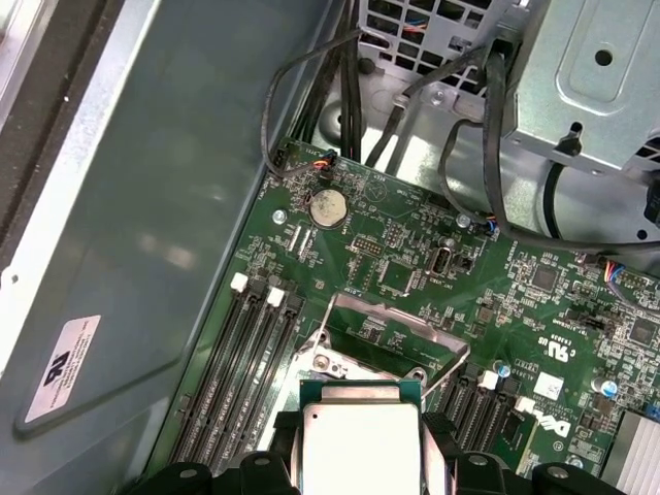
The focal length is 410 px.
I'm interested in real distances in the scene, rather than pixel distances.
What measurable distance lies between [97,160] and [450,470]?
0.379ft

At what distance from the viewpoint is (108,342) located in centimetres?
13.7

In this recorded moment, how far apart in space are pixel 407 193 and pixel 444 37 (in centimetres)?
7.8

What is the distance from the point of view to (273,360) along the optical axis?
221 millimetres

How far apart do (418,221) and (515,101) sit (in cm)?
9.0

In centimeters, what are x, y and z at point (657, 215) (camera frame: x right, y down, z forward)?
(15.3, -1.8, 18.7)

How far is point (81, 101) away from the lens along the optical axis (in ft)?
0.259

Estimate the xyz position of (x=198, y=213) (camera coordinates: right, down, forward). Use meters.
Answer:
(-0.053, -0.016, 0.167)

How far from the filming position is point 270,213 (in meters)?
0.227

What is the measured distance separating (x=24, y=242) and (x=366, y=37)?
0.651 feet

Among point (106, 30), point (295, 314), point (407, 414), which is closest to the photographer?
point (106, 30)

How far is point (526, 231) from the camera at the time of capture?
0.217 metres

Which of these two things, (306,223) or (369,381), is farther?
(306,223)

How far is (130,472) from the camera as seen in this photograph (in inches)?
8.57

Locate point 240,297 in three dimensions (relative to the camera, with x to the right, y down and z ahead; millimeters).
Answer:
(-46, 23, 216)

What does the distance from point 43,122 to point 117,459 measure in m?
0.176

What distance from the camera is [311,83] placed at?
0.247m

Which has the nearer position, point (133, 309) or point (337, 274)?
point (133, 309)

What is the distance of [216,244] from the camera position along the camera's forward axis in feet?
0.667

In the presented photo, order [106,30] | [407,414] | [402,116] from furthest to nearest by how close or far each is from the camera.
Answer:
[402,116]
[407,414]
[106,30]

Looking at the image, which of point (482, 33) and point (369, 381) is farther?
point (482, 33)

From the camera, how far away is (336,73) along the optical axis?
245mm

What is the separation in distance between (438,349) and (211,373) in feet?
0.405
